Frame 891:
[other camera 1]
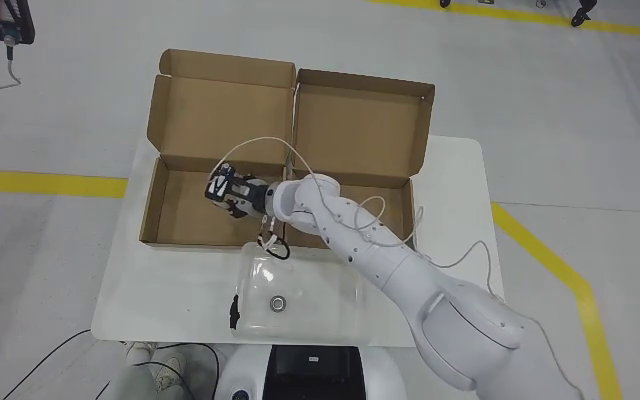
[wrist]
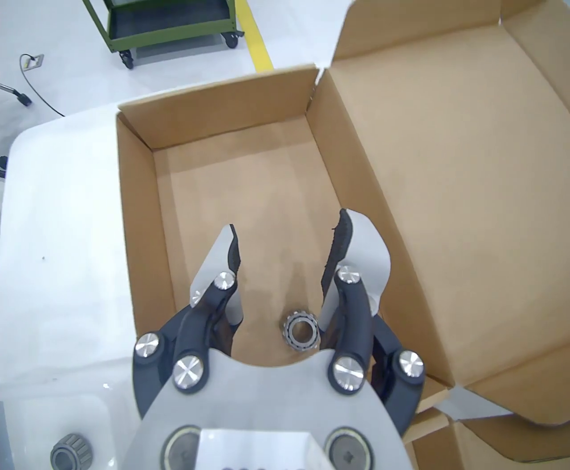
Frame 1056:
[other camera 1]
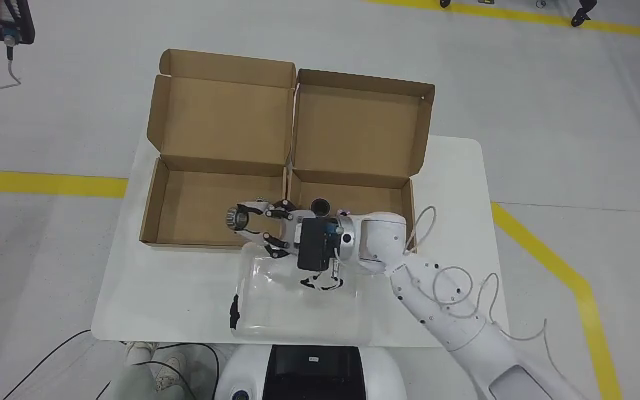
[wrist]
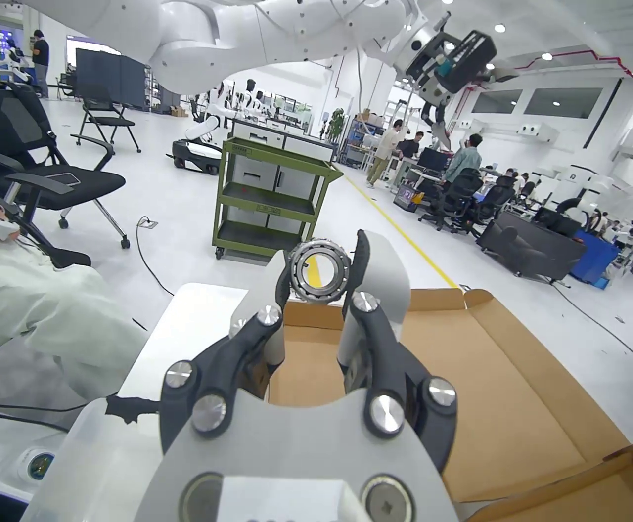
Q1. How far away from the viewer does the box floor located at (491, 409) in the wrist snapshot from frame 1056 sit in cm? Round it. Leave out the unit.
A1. 32

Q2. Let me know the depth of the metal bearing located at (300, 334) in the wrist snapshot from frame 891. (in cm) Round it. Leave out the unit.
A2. 20

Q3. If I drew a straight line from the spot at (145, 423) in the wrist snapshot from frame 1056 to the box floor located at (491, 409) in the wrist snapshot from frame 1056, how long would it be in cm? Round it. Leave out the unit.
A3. 45

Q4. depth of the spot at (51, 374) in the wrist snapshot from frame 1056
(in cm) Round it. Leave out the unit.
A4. 77

